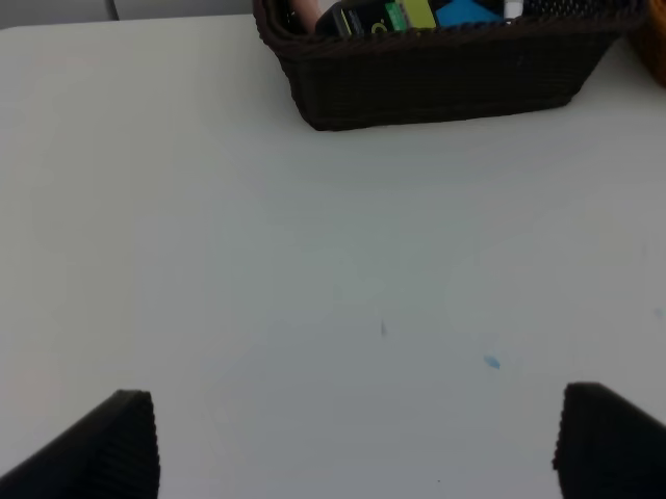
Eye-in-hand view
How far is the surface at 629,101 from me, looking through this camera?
570 mm.
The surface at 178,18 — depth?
671 mm.
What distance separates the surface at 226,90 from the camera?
585 mm.
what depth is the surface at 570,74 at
519 mm.
